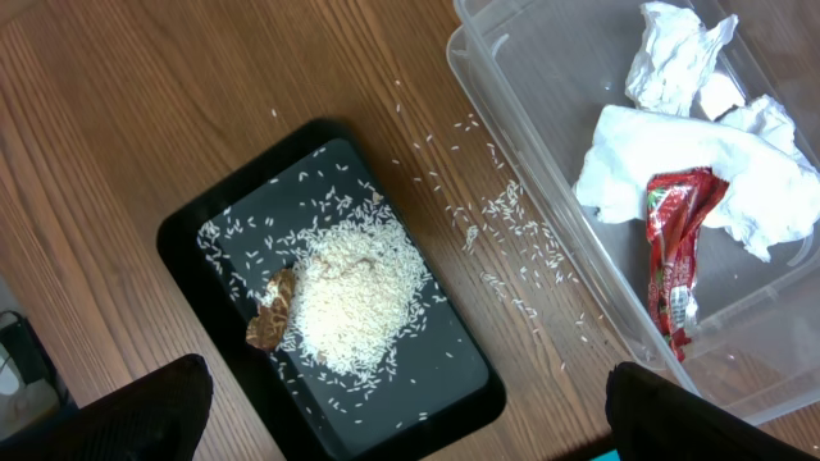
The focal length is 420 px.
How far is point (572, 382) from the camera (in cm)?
35.1
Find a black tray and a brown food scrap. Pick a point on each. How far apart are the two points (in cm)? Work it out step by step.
Black tray: at (454, 391), depth ≈ 36.0 cm
Brown food scrap: at (265, 327), depth ≈ 34.7 cm
Difference in the image plane ≈ 16.9 cm
Depth difference = 36.0 − 34.7 = 1.3 cm
Total distance = √(difference in the image plane² + depth difference²) = √(16.9² + 1.3²) = 16.9 cm
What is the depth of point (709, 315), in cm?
33.5
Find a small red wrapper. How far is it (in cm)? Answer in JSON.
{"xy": [684, 194], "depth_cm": 29.5}
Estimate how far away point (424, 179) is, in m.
0.350
